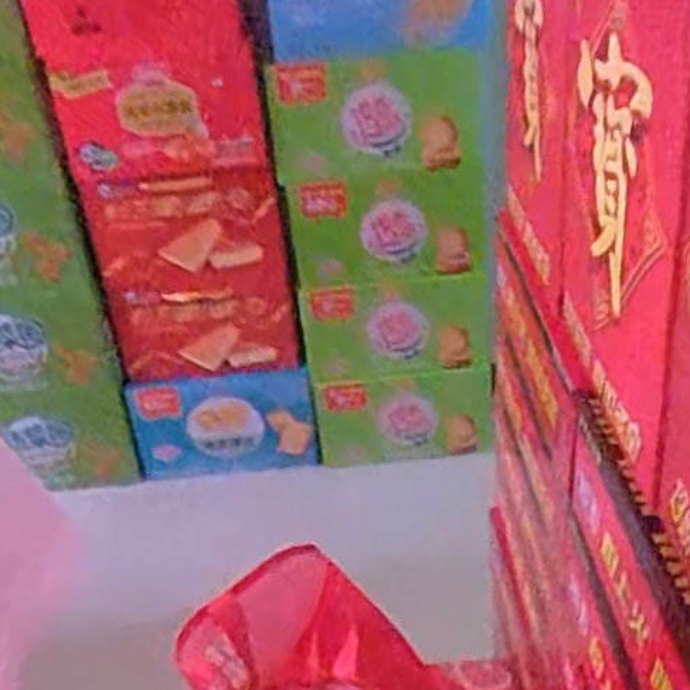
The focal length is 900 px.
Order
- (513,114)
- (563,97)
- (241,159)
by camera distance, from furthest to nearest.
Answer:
(241,159) → (513,114) → (563,97)

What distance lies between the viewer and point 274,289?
2.008 meters

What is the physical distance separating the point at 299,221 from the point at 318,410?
446mm

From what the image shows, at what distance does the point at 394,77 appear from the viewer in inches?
71.75

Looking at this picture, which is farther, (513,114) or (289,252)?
(289,252)

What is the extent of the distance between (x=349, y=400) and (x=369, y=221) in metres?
0.435

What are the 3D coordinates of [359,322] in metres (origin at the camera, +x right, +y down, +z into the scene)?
(0.032, -0.051, 2.017)

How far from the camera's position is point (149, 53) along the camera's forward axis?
1747mm

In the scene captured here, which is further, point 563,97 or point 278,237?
point 278,237

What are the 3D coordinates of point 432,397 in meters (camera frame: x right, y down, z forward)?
(0.199, 0.118, 2.031)

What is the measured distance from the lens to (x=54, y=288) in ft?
6.476

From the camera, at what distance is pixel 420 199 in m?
1.869

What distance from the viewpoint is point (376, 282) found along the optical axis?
1.967 metres

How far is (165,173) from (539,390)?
1.216 m

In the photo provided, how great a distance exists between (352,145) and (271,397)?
62.5cm

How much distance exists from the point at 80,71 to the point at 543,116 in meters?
1.172

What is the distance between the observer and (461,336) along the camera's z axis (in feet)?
6.488

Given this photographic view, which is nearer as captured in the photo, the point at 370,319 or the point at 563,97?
the point at 563,97

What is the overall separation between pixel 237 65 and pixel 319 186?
0.291 metres

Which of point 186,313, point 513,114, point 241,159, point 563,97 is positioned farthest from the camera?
point 186,313

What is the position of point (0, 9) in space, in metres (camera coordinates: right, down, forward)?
(-0.660, -0.645, 1.746)

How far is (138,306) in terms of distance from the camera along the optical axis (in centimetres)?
204.9

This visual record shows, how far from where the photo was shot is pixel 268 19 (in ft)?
5.726
